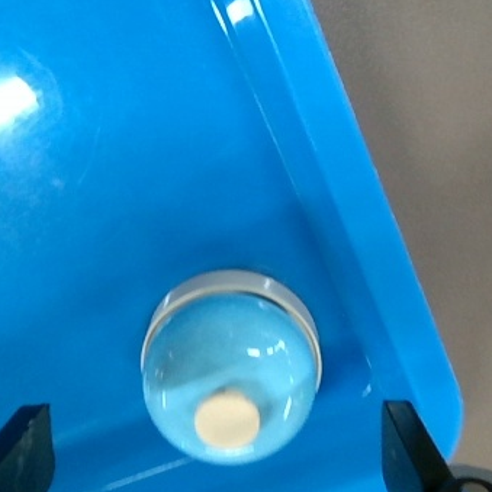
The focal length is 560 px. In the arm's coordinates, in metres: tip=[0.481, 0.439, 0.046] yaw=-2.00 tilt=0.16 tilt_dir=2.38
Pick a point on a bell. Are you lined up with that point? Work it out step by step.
Bell: at (232, 365)
Going straight down, the gripper lands at: (218, 397)
Error right in the picture ≈ 0.003 m
Error up in the picture ≈ 0.007 m
Picture right, in the arm's axes = (cos(yaw), sin(yaw)) = (cos(-2.00), sin(-2.00)) = (-0.416, -0.909)
Picture up, in the arm's axes = (-sin(yaw), cos(yaw)) = (0.909, -0.416)
Move = error right × picture right + error up × picture up = 0.003 × (-0.416, -0.909) + 0.007 × (0.909, -0.416) = (0.005, -0.006) m
Target = tip + move = (0.481, 0.439) + (0.005, -0.006) = (0.486, 0.433) m
Distance to move = √(0.005² + (-0.006)²) = 0.008 m
Lined up (within 0.02 m)? 0.008 < 0.02, so yes
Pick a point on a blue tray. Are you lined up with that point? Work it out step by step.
Blue tray: at (321, 147)
Going straight down, the gripper lands at: (218, 397)
Error right in the picture ≈ 0.031 m
Error up in the picture ≈ 0.075 m
Picture right, in the arm's axes = (cos(yaw), sin(yaw)) = (cos(-2.00), sin(-2.00)) = (-0.416, -0.909)
Picture up, in the arm's axes = (-sin(yaw), cos(yaw)) = (0.909, -0.416)
Move = error right × picture right + error up × picture up = 0.031 × (-0.416, -0.909) + 0.075 × (0.909, -0.416) = (0.055, -0.059) m
Target = tip + move = (0.481, 0.439) + (0.055, -0.059) = (0.536, 0.380) m
Distance to move = √(0.055² + (-0.059)²) = 0.081 m
Lined up (within 0.02 m)? 0.081 ≥ 0.02, so no
